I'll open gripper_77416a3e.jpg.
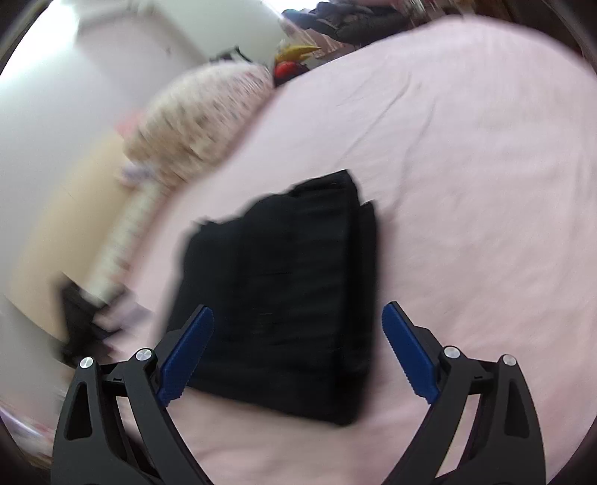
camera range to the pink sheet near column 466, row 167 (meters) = 0.18
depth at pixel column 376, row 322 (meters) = 0.16
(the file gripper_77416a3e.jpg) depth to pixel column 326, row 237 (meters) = 0.17
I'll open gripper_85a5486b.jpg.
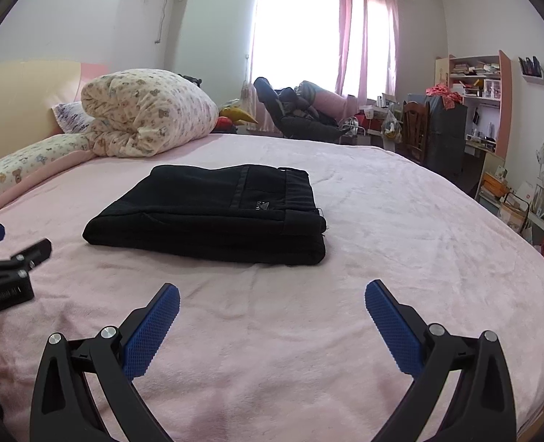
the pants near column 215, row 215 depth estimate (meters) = 0.24
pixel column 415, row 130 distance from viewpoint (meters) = 1.59
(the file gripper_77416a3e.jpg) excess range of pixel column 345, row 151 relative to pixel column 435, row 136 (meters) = 0.10
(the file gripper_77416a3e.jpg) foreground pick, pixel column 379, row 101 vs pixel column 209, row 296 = pixel column 209, row 296
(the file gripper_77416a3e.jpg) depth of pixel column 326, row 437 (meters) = 0.12
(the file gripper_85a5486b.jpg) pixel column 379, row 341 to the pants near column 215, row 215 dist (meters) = 0.20
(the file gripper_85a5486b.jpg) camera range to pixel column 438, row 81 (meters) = 1.96
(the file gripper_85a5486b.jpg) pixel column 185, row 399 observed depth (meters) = 0.10
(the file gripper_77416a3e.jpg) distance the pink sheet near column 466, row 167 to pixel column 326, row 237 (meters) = 0.16
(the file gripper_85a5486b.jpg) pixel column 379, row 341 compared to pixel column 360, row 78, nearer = pixel column 379, row 341
